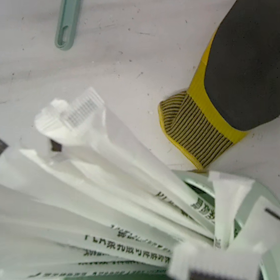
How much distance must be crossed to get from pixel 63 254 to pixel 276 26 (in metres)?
0.23

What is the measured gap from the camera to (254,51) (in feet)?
0.94

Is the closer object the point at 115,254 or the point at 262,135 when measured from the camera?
the point at 115,254

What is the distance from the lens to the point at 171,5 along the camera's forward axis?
349 millimetres

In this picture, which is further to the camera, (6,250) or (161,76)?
(161,76)

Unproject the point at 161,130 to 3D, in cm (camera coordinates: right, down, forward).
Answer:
(2.3, -1.1, 34.2)

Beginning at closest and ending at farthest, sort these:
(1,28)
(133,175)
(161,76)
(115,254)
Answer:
(133,175), (115,254), (161,76), (1,28)

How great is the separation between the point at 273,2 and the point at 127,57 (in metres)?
0.17

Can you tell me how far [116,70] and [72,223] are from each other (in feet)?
0.79

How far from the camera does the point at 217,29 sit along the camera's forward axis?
0.30 m

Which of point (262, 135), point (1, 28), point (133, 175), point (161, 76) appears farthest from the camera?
point (1, 28)

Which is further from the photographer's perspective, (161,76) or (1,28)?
(1,28)

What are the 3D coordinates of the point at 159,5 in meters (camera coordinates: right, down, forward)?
(0.022, -0.138, 0.356)

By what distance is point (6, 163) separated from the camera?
132 millimetres

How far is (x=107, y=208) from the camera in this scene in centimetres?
15.1

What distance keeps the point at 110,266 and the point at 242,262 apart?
10.2 cm

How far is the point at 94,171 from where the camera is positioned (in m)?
0.13

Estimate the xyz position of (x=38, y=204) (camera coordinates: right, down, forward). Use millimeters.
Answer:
(-38, 22, 148)

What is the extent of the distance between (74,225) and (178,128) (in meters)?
0.18

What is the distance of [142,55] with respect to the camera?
35.9 centimetres

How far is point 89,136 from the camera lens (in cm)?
12.6

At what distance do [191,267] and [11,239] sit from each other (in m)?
0.08

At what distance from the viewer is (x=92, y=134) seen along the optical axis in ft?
0.41
